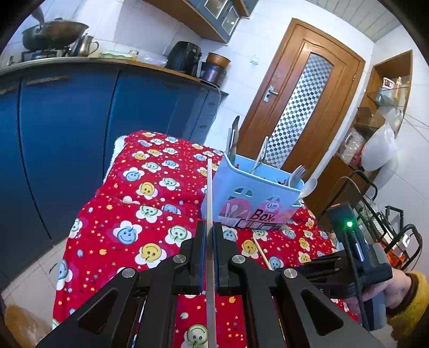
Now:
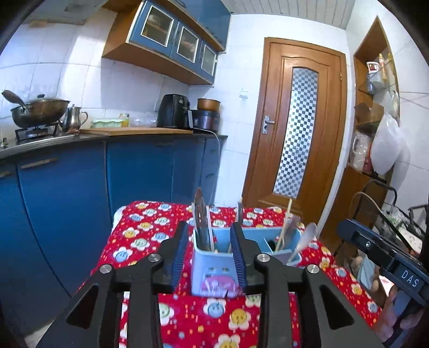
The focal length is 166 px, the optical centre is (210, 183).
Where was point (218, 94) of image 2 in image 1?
[230, 53]
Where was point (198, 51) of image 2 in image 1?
[223, 9]
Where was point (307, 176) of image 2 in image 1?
[295, 151]
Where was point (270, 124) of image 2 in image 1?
[273, 95]
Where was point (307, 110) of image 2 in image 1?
[312, 93]
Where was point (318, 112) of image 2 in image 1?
[321, 99]
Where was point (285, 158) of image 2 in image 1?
[279, 130]
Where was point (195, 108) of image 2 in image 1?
[204, 60]
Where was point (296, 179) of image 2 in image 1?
[284, 151]
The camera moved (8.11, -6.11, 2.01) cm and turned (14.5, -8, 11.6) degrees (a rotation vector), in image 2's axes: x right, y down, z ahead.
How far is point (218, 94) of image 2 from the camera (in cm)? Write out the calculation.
Same point in image 1: (230, 53)
Lens distortion: too large to triangulate
Estimated depth ~ 152.6 cm
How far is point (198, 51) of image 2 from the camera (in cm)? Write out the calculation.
Same point in image 1: (223, 9)
Lens distortion: too large to triangulate
Estimated depth ~ 109.2 cm
